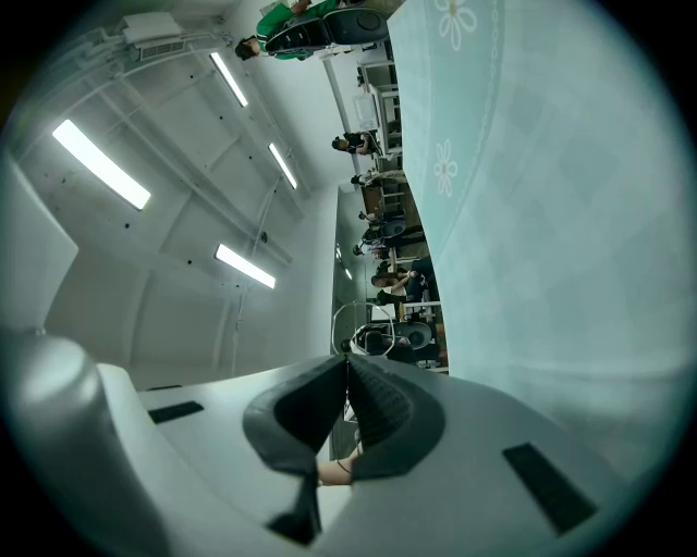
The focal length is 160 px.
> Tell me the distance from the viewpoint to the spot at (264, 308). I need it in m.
3.496 m, roughly.
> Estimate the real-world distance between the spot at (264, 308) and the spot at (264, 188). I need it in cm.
Looks like 284.4 cm.
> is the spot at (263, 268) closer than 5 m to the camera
Yes
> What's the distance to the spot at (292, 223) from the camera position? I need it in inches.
Looks like 180.4 in.
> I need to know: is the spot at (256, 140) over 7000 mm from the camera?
No
